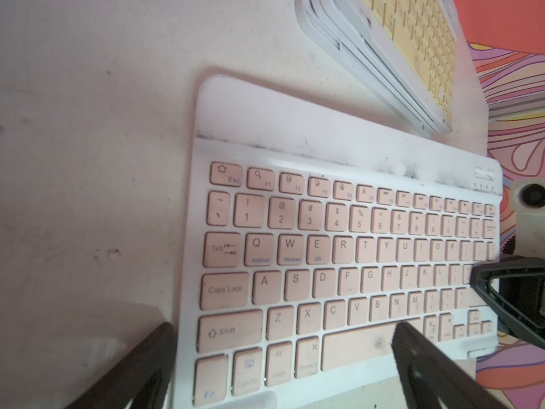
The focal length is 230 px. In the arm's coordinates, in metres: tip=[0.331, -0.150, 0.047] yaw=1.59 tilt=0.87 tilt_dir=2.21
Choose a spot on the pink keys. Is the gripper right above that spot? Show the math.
Pink keys: pixel (346, 252)
Where the gripper would land: (259, 322)
Error right in the image ≈ 0.051 m
Error up in the image ≈ 0.025 m
Image right, in the arm's axes = (cos(yaw), sin(yaw)) = (cos(1.59), sin(1.59)) = (-0.019, 1.000)
Image up, in the arm's axes = (-sin(yaw), cos(yaw)) = (-1.000, -0.019)
Move = error right × image right + error up × image up = 0.051 × (-0.019, 1.000) + 0.025 × (-1.000, -0.019) = (-0.026, 0.051) m
Target = tip + move = (0.331, -0.150) + (-0.026, 0.051) = (0.305, -0.099) m
Distance to move = √((-0.026)² + 0.051²) = 0.057 m
Lined up (within 0.02 m)? 0.057 ≥ 0.02, so no
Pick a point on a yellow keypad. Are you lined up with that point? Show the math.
Yellow keypad: pixel (418, 46)
Where the gripper would land: (259, 322)
Error right in the image ≈ 0.160 m
Error up in the image ≈ 0.178 m
Image right, in the arm's axes = (cos(yaw), sin(yaw)) = (cos(1.59), sin(1.59)) = (-0.019, 1.000)
Image up, in the arm's axes = (-sin(yaw), cos(yaw)) = (-1.000, -0.019)
Move = error right × image right + error up × image up = 0.160 × (-0.019, 1.000) + 0.178 × (-1.000, -0.019) = (-0.181, 0.157) m
Target = tip + move = (0.331, -0.150) + (-0.181, 0.157) = (0.150, 0.007) m
Distance to move = √((-0.181)² + 0.157²) = 0.240 m
Lined up (within 0.02 m)? 0.240 ≥ 0.02, so no
